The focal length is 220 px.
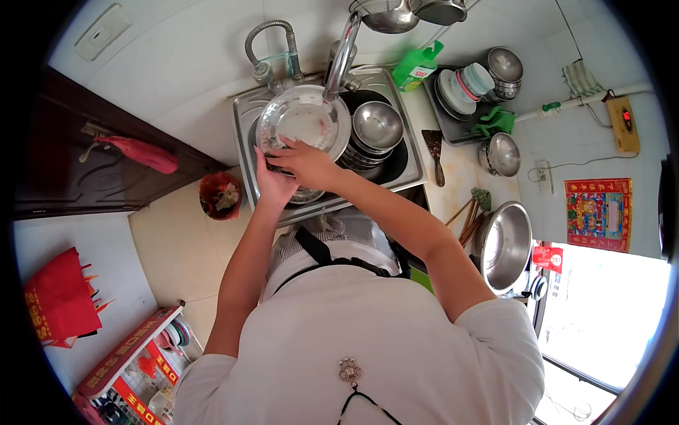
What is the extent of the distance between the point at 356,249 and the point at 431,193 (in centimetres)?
42.2

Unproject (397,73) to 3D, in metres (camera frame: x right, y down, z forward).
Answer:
(0.171, -0.454, 0.603)

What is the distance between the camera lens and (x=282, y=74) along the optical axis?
51.0cm

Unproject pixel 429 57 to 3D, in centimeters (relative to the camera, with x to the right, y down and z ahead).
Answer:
(24.2, -43.9, 47.4)

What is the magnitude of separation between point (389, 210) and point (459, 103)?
0.63 metres

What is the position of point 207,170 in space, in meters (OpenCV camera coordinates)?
(-0.866, -0.250, 1.144)

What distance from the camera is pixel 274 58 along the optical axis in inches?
16.83

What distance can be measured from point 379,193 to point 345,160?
363mm

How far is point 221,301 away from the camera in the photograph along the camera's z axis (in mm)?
303

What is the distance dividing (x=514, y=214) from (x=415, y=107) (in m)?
0.61

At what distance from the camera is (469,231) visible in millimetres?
746

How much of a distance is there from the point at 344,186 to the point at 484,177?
72.2 centimetres

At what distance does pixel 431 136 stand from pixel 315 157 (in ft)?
1.66

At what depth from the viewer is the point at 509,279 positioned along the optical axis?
27.51 inches

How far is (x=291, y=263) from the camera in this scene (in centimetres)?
38.3

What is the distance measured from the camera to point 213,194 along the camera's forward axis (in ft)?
3.75

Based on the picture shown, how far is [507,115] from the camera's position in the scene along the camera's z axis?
0.67 meters

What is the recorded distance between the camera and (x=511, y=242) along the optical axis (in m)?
0.78
